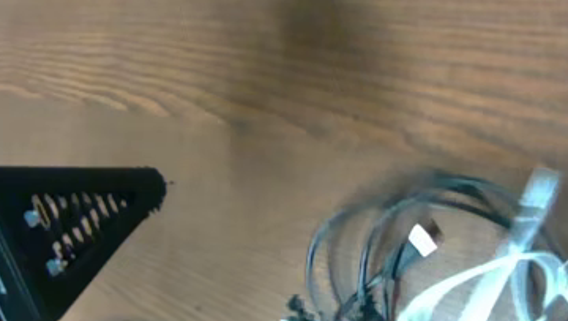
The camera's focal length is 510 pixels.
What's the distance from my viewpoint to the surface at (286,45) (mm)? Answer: 427 mm
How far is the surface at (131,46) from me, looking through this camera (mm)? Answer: 544 mm
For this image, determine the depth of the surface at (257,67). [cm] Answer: 44.0 cm
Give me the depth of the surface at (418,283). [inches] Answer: 13.0 in
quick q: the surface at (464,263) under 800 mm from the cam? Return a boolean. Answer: True
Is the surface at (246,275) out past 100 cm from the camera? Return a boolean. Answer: False
